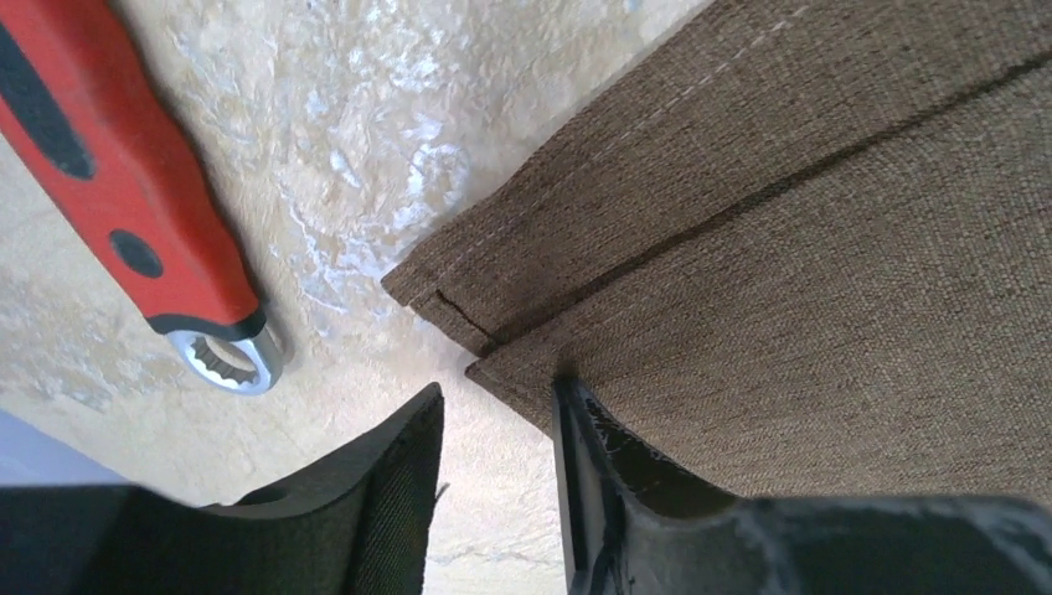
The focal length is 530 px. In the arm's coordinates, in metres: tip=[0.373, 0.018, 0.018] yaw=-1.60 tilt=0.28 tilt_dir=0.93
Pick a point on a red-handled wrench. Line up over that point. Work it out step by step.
Red-handled wrench: pixel (89, 129)
Where the gripper would land: (510, 380)
Offset right in the picture ≈ -0.081 m
Offset up in the picture ≈ 0.072 m
Picture right, in the arm's axes = (cos(yaw), sin(yaw)) = (cos(-1.60), sin(-1.60)) = (-0.029, -1.000)
Picture up, in the arm's axes = (-sin(yaw), cos(yaw)) = (1.000, -0.029)
Move = offset right × picture right + offset up × picture up = -0.081 × (-0.029, -1.000) + 0.072 × (1.000, -0.029) = (0.074, 0.079) m
Target = tip + move = (0.373, 0.018) + (0.074, 0.079) = (0.447, 0.097) m
Distance to move = √(0.074² + 0.079²) = 0.108 m
Lined up before the move (within 0.02 m)? 0.108 ≥ 0.02, so no
